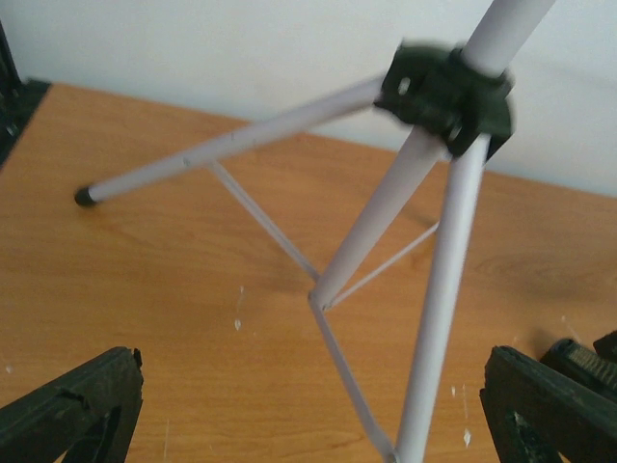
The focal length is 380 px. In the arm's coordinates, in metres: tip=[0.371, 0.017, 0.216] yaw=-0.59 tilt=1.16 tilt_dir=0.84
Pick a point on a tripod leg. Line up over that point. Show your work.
Tripod leg: pixel (359, 96)
Spot straight below the gripper: below the image
Gap right in the image ~ 0.022 m
Gap up in the image ~ 0.128 m
Image right, in the arm's axes = (cos(yaw), sin(yaw)) = (cos(-0.59), sin(-0.59)) = (0.831, -0.556)
Image up, in the arm's axes = (-sin(yaw), cos(yaw)) = (0.556, 0.831)
Move = gap right * image right + gap up * image up = 0.022 * (0.831, -0.556) + 0.128 * (0.556, 0.831) = (0.089, 0.094) m
Target = tip + move = (0.371, 0.017) + (0.089, 0.094) = (0.460, 0.111) m
Distance to move = sqrt(0.089**2 + 0.094**2) = 0.129 m
Lined up before the move (within 0.02 m)? 0.129 >= 0.02, so no
